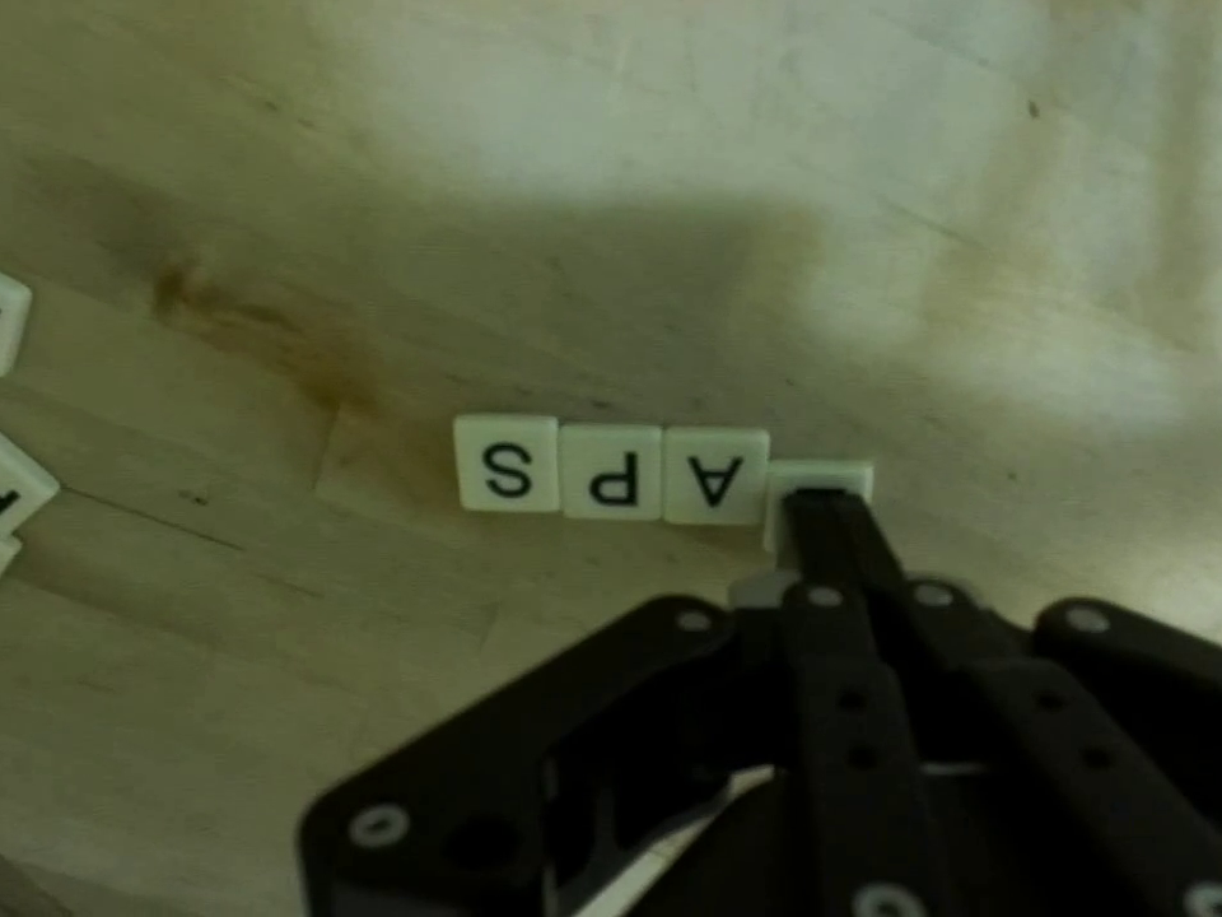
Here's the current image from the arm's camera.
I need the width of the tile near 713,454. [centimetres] Somewhere near 1.9 centimeters.
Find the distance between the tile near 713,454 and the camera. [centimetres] Approximately 16.9 centimeters.
